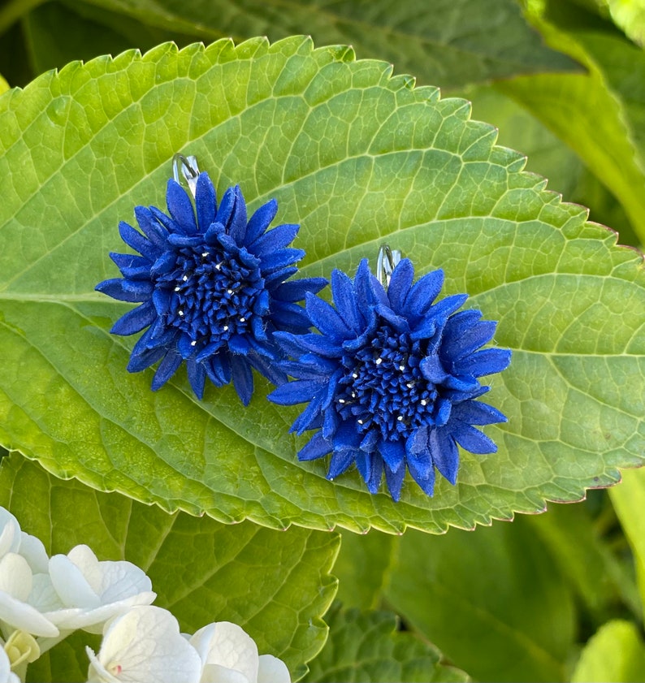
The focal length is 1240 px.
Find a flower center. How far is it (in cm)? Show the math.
Position in the image: (388, 386)
Edges: (371, 341), (407, 436)
Size in pixels = √((407 − 371)² + (436 − 341)²) = 102 px
Actual size ≈ 1.2 cm
Distance = focal length × actual size ÷ size in pixels = 1240 × 1.2 ÷ 102 = 14.6 cm
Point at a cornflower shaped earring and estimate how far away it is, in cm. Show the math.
Position in the image: (391, 376)
Edges: (364, 259), (427, 493)
Size in pixels = √((427 − 364)² + (493 − 259)²) = 242 px
Actual size ≈ 2.8 cm
Distance = focal length × actual size ÷ size in pixels = 1240 × 2.8 ÷ 242 = 14.3 cm
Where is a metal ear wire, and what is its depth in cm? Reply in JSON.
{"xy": [386, 264], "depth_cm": 14.9}
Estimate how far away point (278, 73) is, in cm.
15.4
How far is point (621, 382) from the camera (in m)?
0.15
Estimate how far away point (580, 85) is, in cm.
20.3
